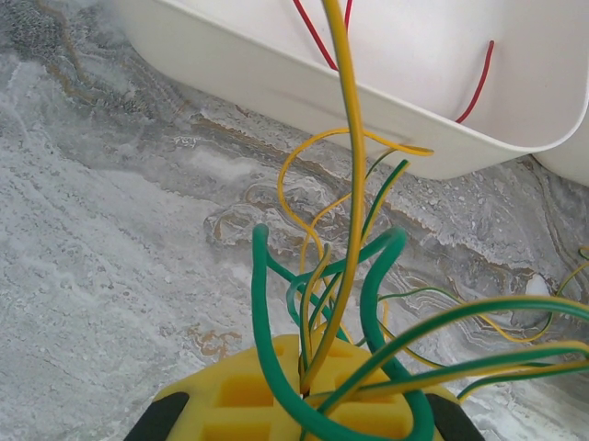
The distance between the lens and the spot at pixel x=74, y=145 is 18.9 cm.
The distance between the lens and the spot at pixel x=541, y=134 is 18.7 cm.
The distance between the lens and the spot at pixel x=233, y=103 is 20.6 cm.
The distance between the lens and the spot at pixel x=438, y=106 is 24.8 cm.
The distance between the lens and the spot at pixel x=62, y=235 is 17.9 cm.
